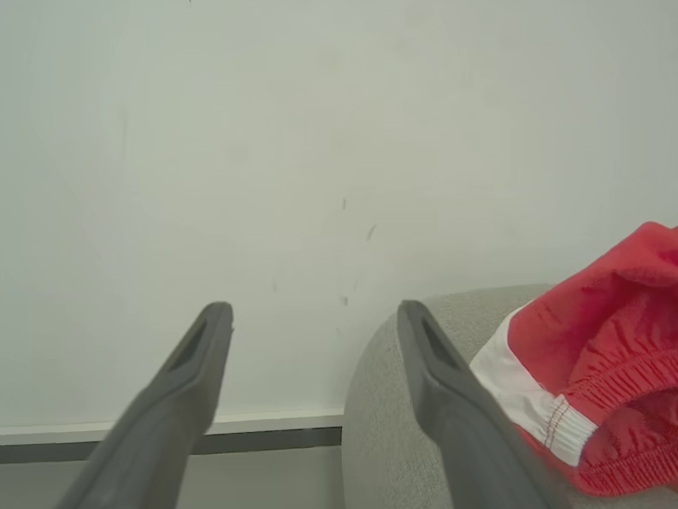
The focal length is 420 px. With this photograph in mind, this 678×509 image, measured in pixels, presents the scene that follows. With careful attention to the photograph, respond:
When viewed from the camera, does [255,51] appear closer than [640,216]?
Yes

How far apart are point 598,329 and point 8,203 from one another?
1.851 ft

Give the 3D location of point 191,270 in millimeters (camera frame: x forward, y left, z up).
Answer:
(504, 176, -19)

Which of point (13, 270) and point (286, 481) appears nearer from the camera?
point (13, 270)

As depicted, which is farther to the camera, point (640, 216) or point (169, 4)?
point (640, 216)

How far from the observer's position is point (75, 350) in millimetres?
526

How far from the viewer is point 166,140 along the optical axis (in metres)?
0.453

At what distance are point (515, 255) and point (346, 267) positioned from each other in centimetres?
21.4

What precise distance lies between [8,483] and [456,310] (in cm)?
66.9

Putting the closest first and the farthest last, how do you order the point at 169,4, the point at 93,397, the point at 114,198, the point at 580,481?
the point at 580,481 → the point at 169,4 → the point at 114,198 → the point at 93,397

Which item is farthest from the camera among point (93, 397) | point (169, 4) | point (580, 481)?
point (93, 397)

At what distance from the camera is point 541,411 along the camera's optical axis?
19.3 cm

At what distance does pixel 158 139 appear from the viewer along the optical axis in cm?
45.3

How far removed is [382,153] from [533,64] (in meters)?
0.178

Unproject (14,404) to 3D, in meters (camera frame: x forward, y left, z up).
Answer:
(0.548, 0.453, -0.207)

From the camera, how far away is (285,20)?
42.7 centimetres

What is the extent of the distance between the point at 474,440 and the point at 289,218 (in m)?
0.436

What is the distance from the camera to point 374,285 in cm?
53.2

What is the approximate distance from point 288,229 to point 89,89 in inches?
9.61

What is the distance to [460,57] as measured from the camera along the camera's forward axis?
0.451 m

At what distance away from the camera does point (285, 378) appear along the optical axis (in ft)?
1.871

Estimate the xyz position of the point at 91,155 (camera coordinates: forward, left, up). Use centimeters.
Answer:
(45.1, 26.2, 10.5)

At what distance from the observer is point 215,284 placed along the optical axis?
513 mm
